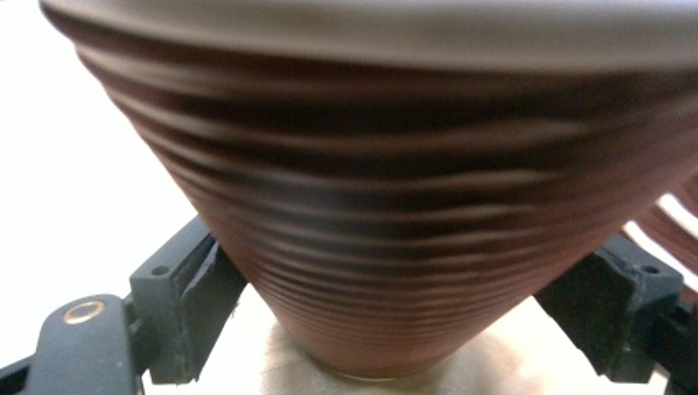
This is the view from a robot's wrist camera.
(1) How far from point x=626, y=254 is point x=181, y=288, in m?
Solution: Approximately 0.086 meters.
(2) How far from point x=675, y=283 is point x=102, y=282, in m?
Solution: Approximately 0.143 meters.
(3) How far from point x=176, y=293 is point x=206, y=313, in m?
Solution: Approximately 0.012 meters.
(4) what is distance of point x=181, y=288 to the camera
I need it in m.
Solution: Approximately 0.065 meters.
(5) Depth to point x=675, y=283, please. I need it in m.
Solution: Approximately 0.064 meters.
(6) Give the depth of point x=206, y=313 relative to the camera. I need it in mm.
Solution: Approximately 73 millimeters.
